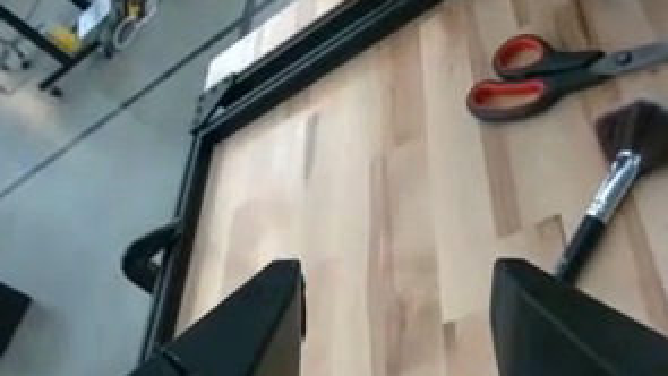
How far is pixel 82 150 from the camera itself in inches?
149.57

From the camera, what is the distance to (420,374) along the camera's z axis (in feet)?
1.448

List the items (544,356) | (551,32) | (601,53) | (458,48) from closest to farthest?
(544,356) → (601,53) → (551,32) → (458,48)

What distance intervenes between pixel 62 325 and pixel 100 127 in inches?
51.38

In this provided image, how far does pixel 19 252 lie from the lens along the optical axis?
357.3cm

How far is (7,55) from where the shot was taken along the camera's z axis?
530.0 cm

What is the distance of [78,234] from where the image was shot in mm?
3228

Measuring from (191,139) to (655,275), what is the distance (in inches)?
22.13

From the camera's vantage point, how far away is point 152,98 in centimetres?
356.2

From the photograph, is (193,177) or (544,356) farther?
(193,177)

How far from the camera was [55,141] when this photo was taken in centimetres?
416.7

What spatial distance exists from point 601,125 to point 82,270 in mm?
2843

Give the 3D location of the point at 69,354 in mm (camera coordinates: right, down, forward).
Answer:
(-961, 602, 2673)

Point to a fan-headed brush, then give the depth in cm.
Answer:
(632,152), 41.4 cm

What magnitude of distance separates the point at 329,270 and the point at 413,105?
6.01 inches

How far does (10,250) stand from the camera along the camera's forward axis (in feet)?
11.941

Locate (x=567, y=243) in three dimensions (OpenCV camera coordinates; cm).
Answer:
(13.3, 3.2, 42.2)

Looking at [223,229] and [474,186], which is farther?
[223,229]
